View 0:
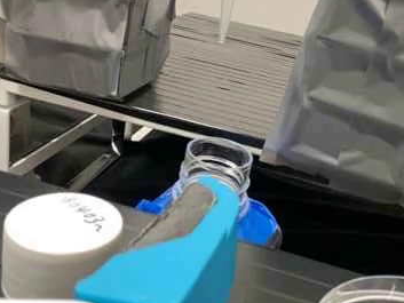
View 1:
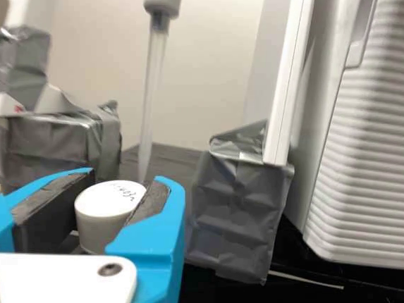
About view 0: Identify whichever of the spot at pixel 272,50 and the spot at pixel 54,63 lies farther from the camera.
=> spot at pixel 272,50
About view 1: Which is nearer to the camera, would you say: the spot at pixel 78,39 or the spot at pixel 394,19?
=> spot at pixel 394,19
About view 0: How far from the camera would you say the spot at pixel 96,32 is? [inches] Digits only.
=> 13.2
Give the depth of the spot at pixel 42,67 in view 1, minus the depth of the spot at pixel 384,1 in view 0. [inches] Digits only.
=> 3.2
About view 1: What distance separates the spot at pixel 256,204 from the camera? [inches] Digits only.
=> 10.9
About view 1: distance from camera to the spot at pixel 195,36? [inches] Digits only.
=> 29.7
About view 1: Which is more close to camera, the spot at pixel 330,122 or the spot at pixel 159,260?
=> spot at pixel 159,260
